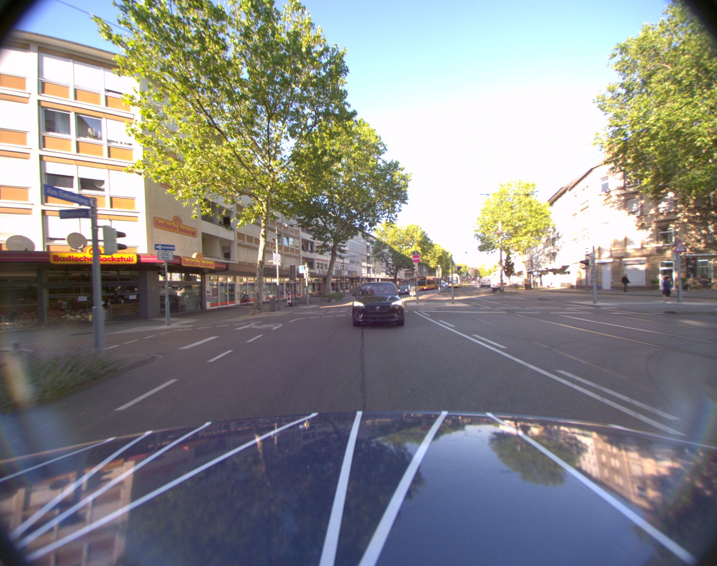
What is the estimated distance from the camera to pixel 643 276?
27572 millimetres

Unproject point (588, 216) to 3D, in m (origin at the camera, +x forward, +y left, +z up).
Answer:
(32.88, -29.82, 9.04)

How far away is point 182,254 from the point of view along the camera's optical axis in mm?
17423

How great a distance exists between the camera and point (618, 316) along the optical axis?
1086 centimetres

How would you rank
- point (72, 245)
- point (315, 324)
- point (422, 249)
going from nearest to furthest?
point (315, 324)
point (72, 245)
point (422, 249)

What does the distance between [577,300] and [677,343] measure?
13565 mm

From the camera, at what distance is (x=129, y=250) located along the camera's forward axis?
14.3 m

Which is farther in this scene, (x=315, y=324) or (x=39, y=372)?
(x=315, y=324)

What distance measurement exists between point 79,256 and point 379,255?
2026 inches

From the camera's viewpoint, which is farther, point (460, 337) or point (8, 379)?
point (460, 337)

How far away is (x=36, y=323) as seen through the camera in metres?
14.1

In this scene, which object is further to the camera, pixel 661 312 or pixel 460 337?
pixel 661 312

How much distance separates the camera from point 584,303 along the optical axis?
1632 cm

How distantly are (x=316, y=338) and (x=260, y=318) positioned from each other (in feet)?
23.7

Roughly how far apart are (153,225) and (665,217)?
45712 millimetres

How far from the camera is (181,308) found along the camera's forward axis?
1913 cm

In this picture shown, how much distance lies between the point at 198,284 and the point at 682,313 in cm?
2665

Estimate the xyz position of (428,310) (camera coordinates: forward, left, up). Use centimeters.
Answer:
(1447, -396, -144)

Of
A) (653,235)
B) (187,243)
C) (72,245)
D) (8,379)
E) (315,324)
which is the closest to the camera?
(8,379)

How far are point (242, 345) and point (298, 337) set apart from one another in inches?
65.2

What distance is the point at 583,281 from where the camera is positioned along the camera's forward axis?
3456 cm

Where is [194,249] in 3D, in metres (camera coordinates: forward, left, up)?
(18.55, 12.18, 2.65)

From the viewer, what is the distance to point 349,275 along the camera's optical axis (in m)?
48.9
